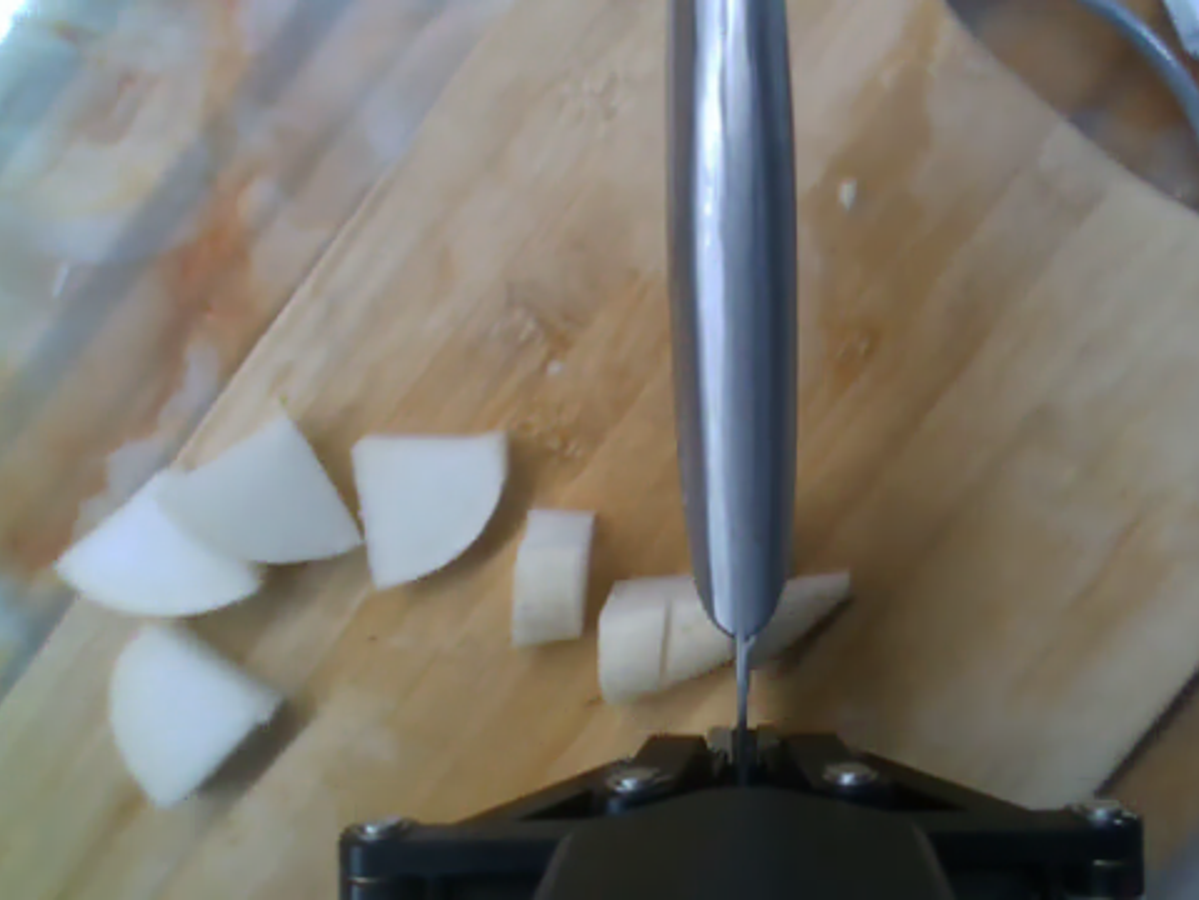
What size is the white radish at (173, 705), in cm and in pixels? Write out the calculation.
Physical span ≈ 3.4 cm
Opposite edges: (122, 652), (224, 758)
Span in pixels = √((224 − 122)² + (758 − 652)²) = 147 px
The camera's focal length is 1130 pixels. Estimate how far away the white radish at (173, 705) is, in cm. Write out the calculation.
Distance = focal length × physical span ÷ span in pixels = 1130 × 3.4 ÷ 147 = 26.1 cm
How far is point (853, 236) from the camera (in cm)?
27.0
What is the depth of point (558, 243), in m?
0.266
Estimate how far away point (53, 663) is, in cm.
27.4
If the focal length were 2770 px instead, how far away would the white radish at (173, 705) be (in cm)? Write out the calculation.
Distance = focal length × physical span ÷ span in pixels = 2770 × 3.4 ÷ 147 = 64.1 cm
